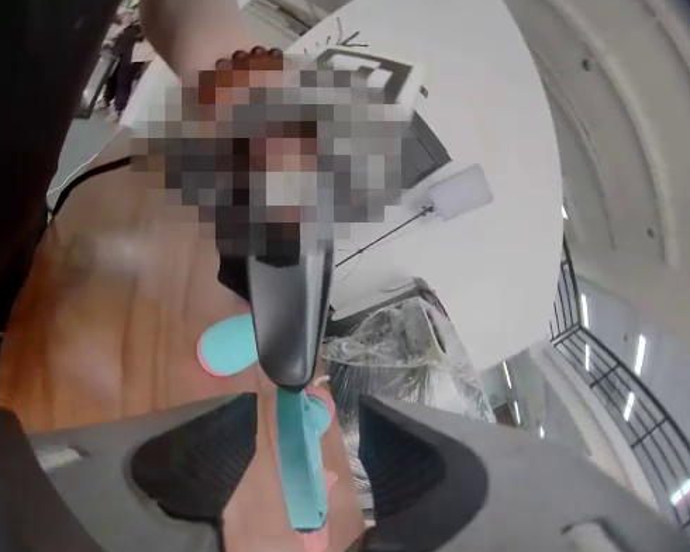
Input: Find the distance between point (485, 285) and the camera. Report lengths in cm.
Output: ~173.2 centimeters
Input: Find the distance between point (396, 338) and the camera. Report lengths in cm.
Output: ~64.5 centimeters
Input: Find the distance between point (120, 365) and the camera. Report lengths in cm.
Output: ~15.3 centimeters
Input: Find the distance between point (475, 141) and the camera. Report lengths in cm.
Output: ~133.7 centimeters
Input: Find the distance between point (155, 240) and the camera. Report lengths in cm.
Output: ~27.6 centimeters
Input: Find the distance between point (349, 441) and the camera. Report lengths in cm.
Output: ~54.0 centimeters
